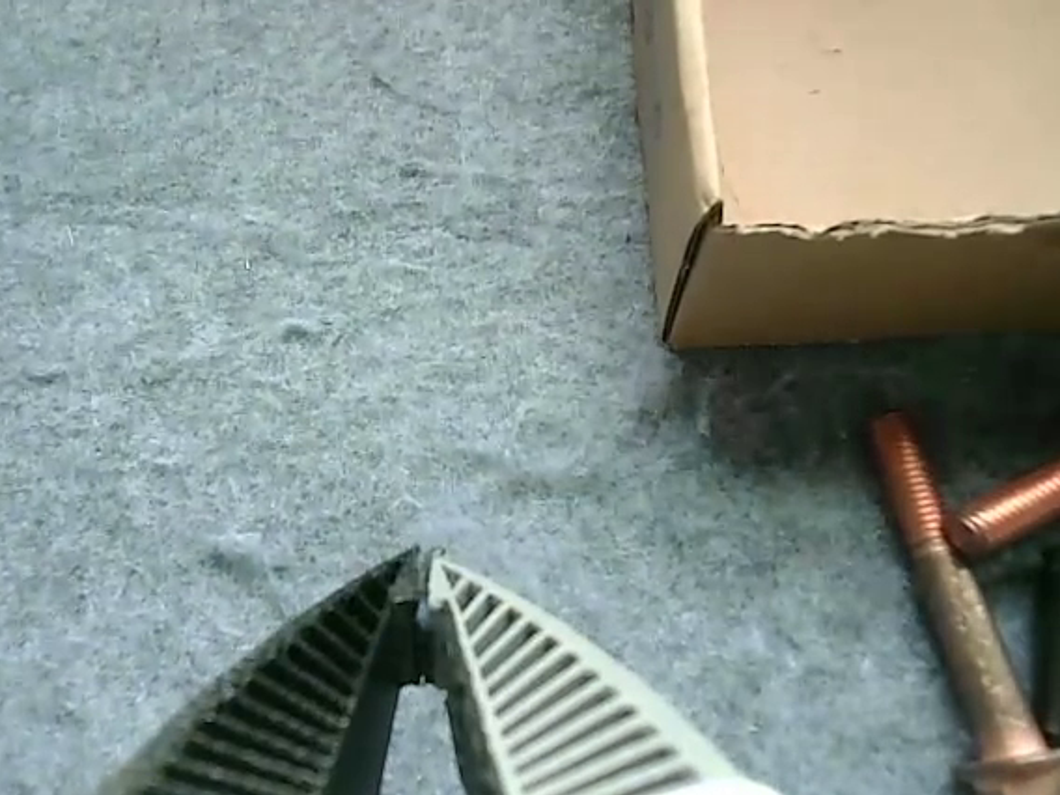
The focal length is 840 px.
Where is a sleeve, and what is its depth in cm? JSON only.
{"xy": [1055, 644], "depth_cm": 14.6}
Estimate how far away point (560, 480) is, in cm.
17.4
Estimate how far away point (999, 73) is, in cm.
19.2
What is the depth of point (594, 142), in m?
0.20
